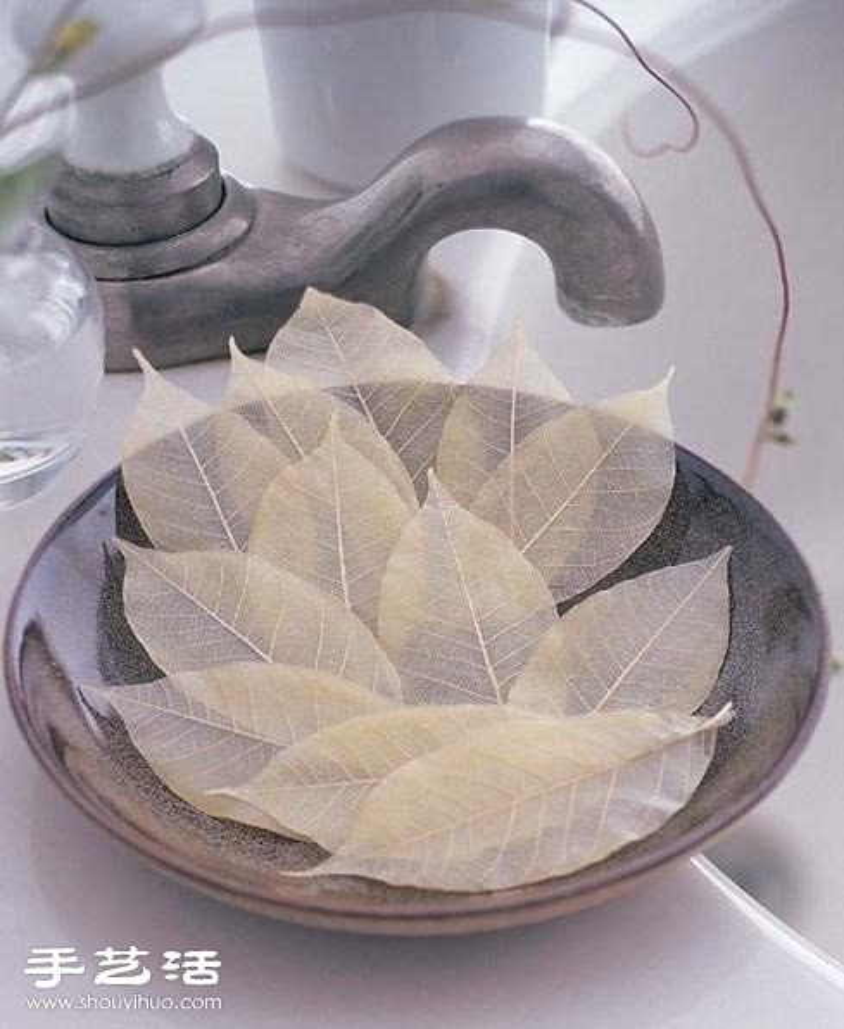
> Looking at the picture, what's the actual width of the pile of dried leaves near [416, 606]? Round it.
16 centimetres
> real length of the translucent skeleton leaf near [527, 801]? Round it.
9 centimetres, roughly.
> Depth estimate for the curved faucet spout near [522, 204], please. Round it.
It's 72 centimetres away.
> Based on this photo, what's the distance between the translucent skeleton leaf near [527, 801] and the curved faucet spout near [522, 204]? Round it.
Close to 24 centimetres.
